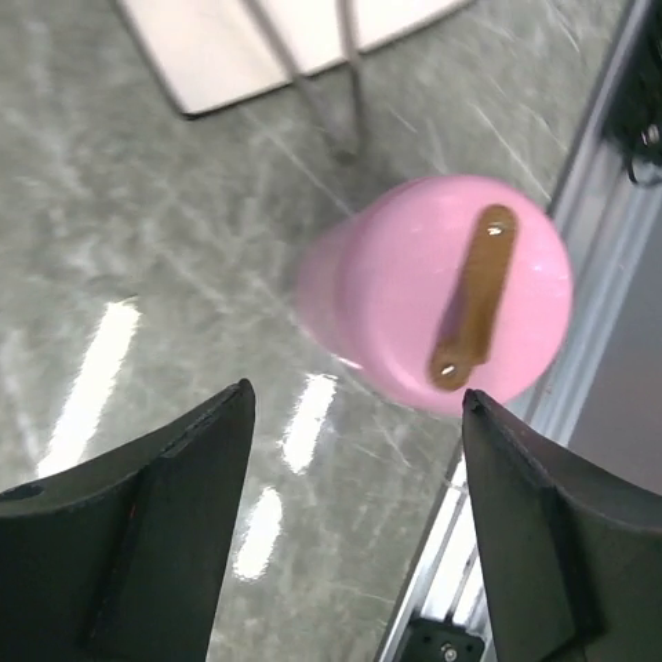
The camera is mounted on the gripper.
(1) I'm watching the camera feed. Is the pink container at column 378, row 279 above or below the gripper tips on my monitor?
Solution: above
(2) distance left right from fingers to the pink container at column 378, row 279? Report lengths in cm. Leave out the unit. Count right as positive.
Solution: +0.5
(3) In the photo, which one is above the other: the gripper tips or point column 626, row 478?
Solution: the gripper tips
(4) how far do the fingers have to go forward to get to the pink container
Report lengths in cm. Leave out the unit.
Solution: 7.7
